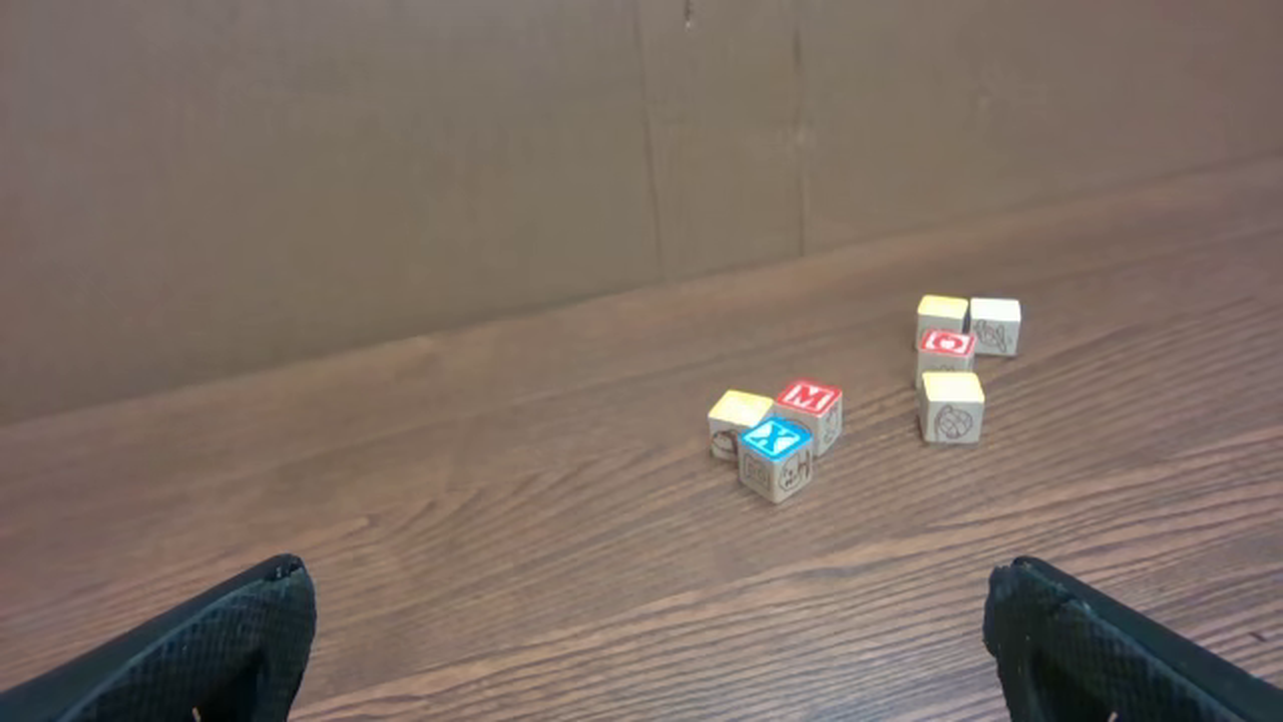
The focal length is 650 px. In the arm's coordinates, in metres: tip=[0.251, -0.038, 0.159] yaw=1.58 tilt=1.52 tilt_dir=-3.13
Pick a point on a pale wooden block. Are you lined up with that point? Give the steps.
Pale wooden block: at (776, 444)
Where the gripper would land if lowered vertically: below the picture
Offset right in the picture ≈ 0.056 m
Offset up in the picture ≈ 0.215 m
Picture right, in the arm's axes = (cos(yaw), sin(yaw)) = (cos(1.58), sin(1.58)) = (-0.009, 1.000)
Picture up, in the arm's axes = (-sin(yaw), cos(yaw)) = (-1.000, -0.009)
Move = offset right × picture right + offset up × picture up = 0.056 × (-0.009, 1.000) + 0.215 × (-1.000, -0.009) = (-0.216, 0.054) m
New position = tip + move = (0.251, -0.038) + (-0.216, 0.054) = (0.035, 0.016) m
Distance to move = √((-0.216)² + 0.054²) = 0.223 m
Lined up (within 0.02 m)? 0.223 ≥ 0.02, so no
